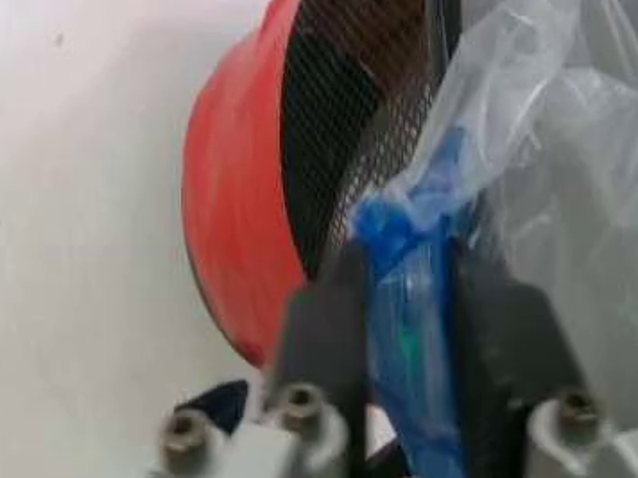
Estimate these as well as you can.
Can you tell me which is farther away, the spot at (219, 369) or the spot at (63, 315)?
A: the spot at (219, 369) B: the spot at (63, 315)
A: the spot at (219, 369)
Can you tell me which is farther away, the spot at (25, 31) or the spot at (162, 355)?
A: the spot at (162, 355) B: the spot at (25, 31)
A: the spot at (162, 355)
Looking at this photo, what's the depth of the spot at (83, 387)?
A: 17.1 inches B: 12.2 inches
A: 17.1 inches
